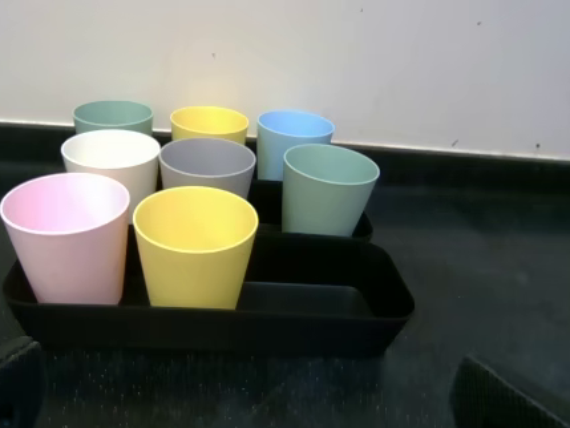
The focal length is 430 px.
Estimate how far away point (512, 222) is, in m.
0.518
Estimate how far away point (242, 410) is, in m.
0.263
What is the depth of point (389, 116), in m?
0.495
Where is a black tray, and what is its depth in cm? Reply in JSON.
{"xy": [324, 303], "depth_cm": 34.7}
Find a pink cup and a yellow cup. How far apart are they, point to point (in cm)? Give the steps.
Pink cup: pixel (65, 210), depth ~ 29.7 cm
Yellow cup: pixel (195, 219), depth ~ 31.0 cm
Difference across the image ~ 8.9 cm
Depth difference = 31.0 - 29.7 = 1.3 cm
Straight-line distance = sqrt(difference across the image**2 + depth difference**2) = sqrt(8.9**2 + 1.3**2) = 9.0 cm
